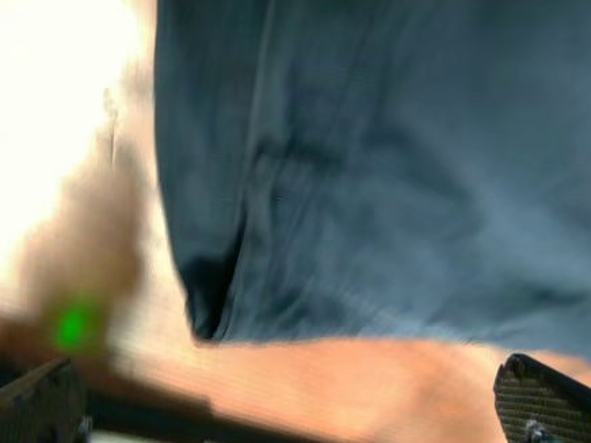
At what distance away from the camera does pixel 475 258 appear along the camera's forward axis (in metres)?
0.252

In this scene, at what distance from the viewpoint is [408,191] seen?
0.215m

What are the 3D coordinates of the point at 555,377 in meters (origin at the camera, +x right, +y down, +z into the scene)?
(0.048, 0.029, 0.082)

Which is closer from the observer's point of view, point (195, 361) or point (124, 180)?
point (124, 180)

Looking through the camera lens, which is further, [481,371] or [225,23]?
[481,371]

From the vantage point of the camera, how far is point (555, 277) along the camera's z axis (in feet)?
0.901

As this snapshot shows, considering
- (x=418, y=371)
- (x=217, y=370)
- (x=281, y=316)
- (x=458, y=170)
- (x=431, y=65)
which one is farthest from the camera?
(x=418, y=371)

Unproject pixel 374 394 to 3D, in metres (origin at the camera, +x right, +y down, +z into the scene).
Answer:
(0.058, 0.128, 0.323)

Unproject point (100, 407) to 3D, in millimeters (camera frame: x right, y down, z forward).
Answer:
(-118, 113, 264)

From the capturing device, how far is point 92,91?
0.162m

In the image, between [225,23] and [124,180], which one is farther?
[124,180]

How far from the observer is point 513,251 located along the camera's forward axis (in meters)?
0.254

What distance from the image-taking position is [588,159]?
222 mm

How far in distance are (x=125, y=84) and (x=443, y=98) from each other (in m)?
0.129

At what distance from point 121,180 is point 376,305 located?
0.520 ft

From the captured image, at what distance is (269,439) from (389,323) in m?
0.138

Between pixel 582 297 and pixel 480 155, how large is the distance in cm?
15.7

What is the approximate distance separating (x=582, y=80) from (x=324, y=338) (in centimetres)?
18.9

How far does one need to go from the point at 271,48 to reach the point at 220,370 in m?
0.197

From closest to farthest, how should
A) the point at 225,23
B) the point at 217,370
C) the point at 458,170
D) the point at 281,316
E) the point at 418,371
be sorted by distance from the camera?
the point at 225,23, the point at 458,170, the point at 281,316, the point at 217,370, the point at 418,371

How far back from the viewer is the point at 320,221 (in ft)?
0.711

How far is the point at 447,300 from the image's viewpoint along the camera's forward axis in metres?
0.271

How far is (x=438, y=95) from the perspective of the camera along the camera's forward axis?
186mm
